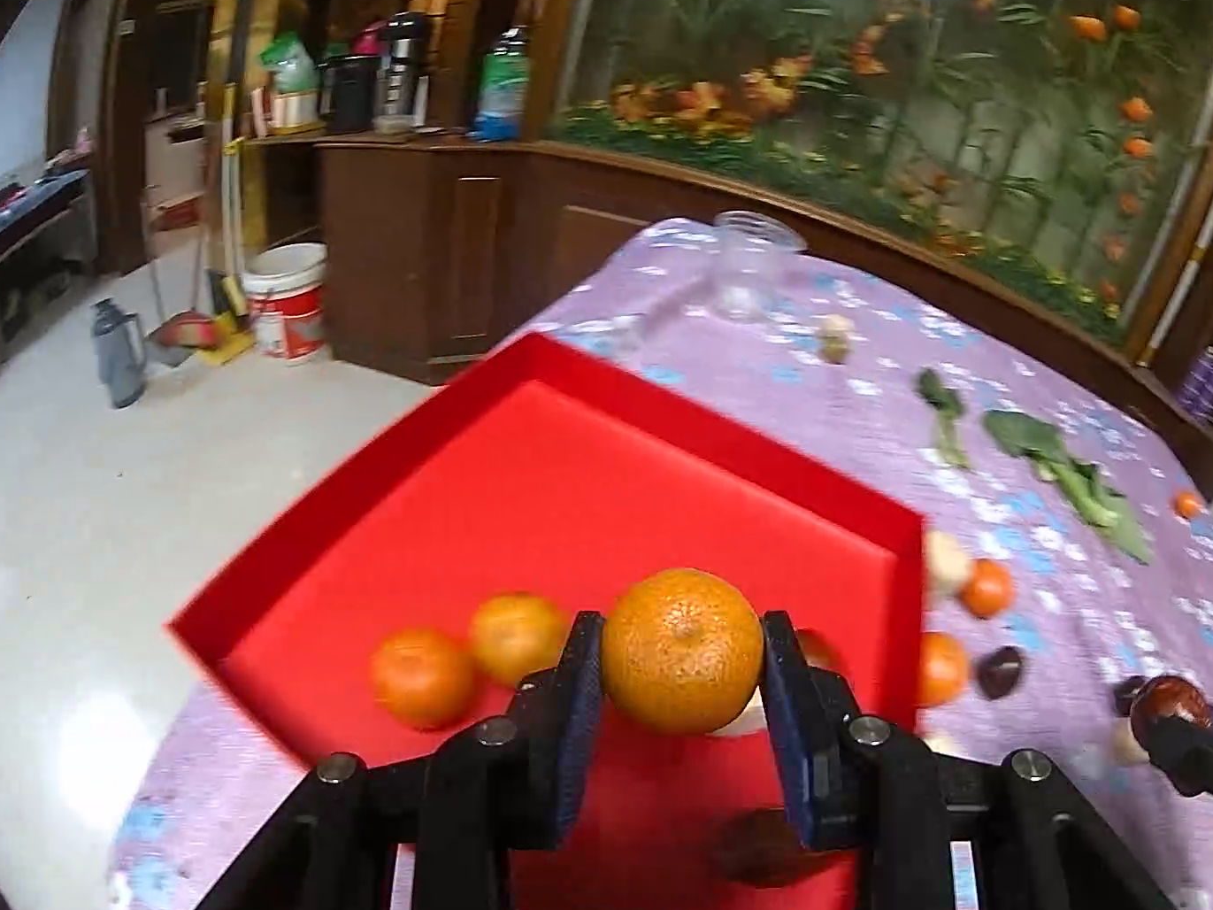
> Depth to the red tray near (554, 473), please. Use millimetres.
255 mm or so.
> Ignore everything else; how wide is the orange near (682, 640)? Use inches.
roughly 1.3 in
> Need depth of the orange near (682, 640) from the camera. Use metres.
0.103 m or so.
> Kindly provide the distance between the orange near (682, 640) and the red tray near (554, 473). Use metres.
Approximately 0.168 m.
